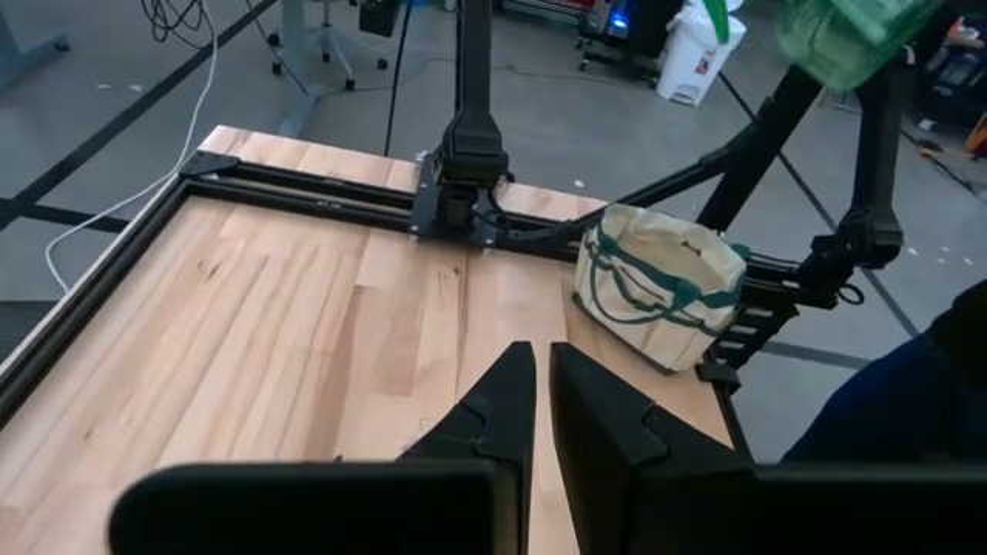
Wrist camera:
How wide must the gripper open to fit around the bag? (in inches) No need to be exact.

Roughly 8 in.

